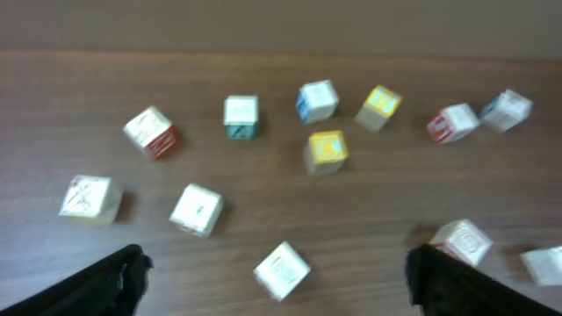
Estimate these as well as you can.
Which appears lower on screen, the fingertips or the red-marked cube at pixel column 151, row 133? The fingertips.
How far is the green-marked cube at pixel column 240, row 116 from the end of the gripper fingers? Around 199 mm.
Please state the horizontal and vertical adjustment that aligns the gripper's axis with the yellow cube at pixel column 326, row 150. Right: 42 mm, then down: 39 mm.
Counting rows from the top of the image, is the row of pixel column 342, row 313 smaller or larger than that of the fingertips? Larger.
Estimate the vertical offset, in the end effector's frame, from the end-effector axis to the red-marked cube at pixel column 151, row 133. Down: 20 mm.
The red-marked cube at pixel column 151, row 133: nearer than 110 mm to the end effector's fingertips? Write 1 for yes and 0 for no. 0
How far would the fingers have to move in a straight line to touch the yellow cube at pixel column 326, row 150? Around 183 mm.
